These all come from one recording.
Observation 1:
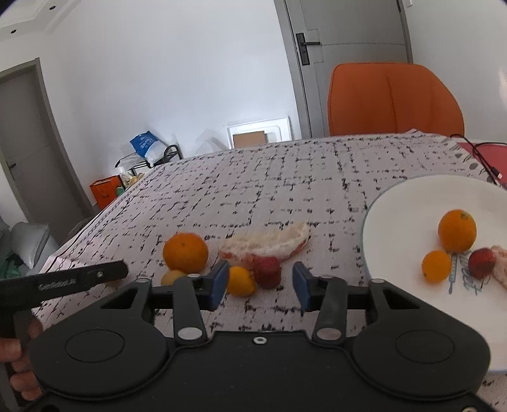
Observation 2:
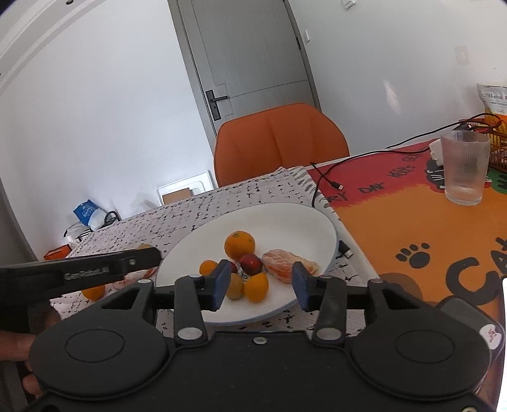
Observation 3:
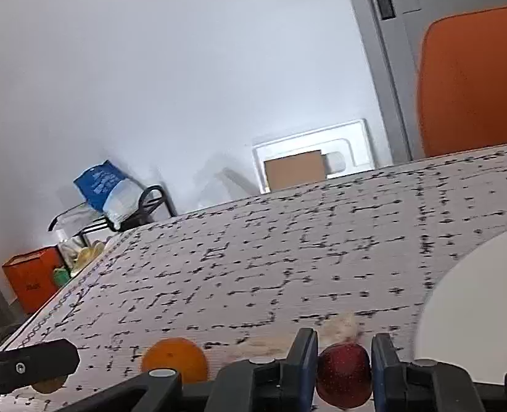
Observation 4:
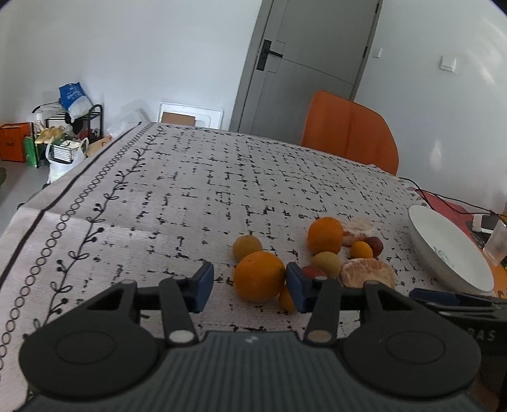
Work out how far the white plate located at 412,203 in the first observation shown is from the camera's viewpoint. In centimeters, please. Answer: Its depth is about 18.6 centimetres.
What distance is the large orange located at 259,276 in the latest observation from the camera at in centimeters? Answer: Around 15.0 centimetres.
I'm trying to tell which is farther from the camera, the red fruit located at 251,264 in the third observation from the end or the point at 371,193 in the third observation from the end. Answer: That's the point at 371,193 in the third observation from the end.
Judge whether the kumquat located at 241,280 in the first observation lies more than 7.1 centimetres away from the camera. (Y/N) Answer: Y
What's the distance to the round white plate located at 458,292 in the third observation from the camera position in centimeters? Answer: 22.0 centimetres or so.
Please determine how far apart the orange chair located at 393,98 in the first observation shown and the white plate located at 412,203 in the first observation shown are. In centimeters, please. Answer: It comes to 59.8 centimetres.
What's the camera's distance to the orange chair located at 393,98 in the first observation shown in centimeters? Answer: Close to 59.5 centimetres.
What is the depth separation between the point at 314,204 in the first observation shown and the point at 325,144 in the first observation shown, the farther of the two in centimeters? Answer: Depth difference is 15.5 centimetres.
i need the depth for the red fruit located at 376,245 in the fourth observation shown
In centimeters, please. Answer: That's 23.7 centimetres.
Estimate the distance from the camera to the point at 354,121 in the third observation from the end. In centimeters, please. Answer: Close to 118.2 centimetres.
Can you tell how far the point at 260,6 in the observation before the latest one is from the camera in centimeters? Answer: 162.9 centimetres from the camera.
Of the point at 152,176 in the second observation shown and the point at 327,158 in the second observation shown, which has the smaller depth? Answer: The point at 327,158 in the second observation shown, it seems.
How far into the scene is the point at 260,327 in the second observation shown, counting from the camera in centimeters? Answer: 19.3 centimetres, roughly.
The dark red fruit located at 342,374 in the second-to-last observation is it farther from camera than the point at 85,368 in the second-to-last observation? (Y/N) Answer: N
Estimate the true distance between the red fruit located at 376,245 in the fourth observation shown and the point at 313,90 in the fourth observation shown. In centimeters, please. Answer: roughly 161.9 centimetres
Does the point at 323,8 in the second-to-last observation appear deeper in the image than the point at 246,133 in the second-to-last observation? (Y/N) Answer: N
